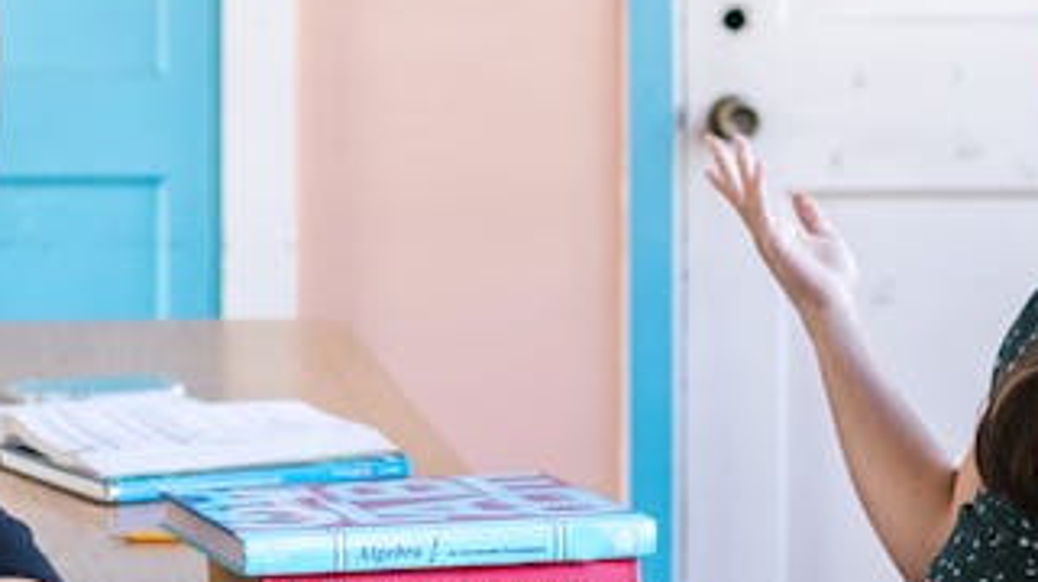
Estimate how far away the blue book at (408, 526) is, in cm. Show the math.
Endpoints: (179, 536), (643, 513)
Physical span ≈ 28.7 cm
Apparent span = √((643 - 179)² + (536 - 513)²) = 465 px
Focal length ≈ 3640 px
Distance from the camera = focal length × physical span / apparent span = 3640 × 28.7 / 465 = 224.7 cm
